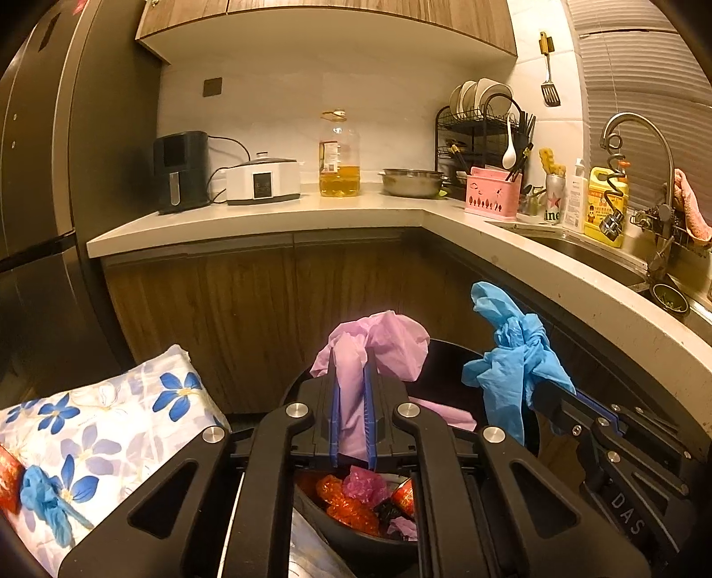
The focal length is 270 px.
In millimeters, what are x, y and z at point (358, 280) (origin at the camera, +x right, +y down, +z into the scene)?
(12, -30, 756)

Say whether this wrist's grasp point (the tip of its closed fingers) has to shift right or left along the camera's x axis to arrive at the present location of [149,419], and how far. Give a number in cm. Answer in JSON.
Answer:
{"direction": "left", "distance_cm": 26.0}

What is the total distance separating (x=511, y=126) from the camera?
0.77 m

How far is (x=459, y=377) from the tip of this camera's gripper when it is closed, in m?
0.20

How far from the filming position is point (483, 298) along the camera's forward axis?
0.521 feet

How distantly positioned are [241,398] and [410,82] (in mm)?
1520

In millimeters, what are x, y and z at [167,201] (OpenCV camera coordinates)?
(-653, -315, 764)

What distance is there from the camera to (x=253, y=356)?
0.78m

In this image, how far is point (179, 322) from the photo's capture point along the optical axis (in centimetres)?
68.4

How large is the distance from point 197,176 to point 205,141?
0.15 m

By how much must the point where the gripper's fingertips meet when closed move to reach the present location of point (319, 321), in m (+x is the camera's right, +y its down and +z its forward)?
(-0.098, 0.051, 0.651)

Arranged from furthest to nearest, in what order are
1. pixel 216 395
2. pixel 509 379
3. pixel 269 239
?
1. pixel 216 395
2. pixel 269 239
3. pixel 509 379

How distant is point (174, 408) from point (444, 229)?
23.88 inches

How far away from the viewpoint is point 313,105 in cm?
98.4

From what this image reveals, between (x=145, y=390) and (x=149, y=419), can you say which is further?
(x=145, y=390)

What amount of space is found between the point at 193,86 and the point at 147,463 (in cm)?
134.7

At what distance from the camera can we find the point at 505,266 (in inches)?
15.73

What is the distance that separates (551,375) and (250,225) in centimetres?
64.9

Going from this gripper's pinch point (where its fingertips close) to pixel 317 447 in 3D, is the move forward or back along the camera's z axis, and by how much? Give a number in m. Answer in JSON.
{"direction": "back", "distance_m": 0.062}

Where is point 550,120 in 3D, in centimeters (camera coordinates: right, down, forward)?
(73.6, -64.1, 68.3)

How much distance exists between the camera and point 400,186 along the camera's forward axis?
3.301ft

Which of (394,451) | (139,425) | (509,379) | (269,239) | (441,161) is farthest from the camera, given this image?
(441,161)

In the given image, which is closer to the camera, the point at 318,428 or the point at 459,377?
the point at 318,428

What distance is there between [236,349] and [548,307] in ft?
2.57

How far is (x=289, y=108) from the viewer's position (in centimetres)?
96.9

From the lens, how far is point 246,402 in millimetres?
857

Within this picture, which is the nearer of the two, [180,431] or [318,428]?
[318,428]
